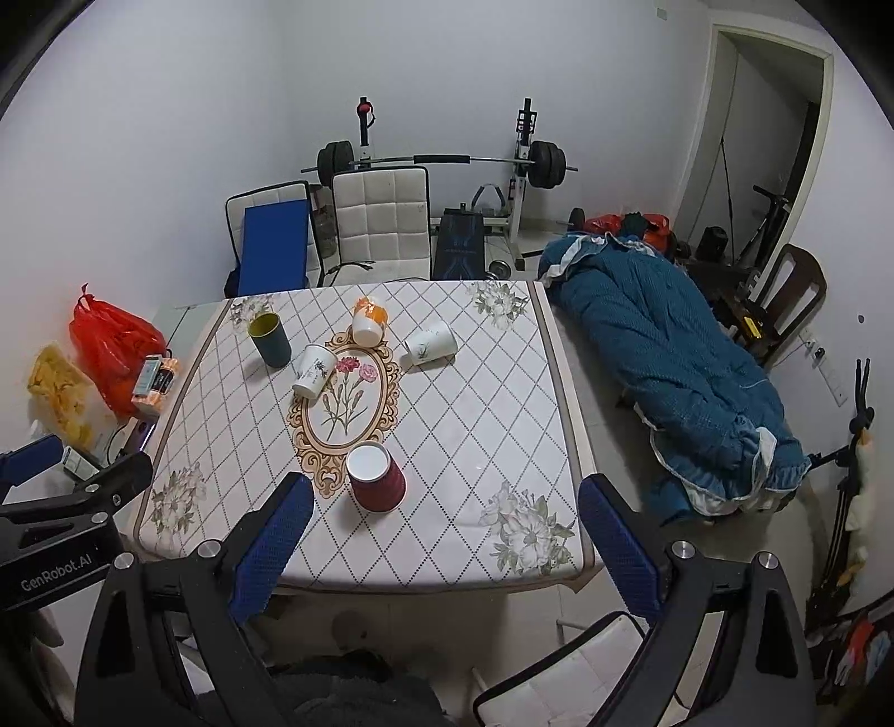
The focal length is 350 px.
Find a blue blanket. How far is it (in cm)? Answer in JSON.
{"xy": [712, 410], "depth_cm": 90.3}
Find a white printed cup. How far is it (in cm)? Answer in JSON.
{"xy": [436, 341], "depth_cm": 65.2}
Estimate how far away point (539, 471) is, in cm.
55.0
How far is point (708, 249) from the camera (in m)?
2.33
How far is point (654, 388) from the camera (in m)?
1.09
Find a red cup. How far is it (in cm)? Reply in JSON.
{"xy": [374, 473], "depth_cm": 43.6}
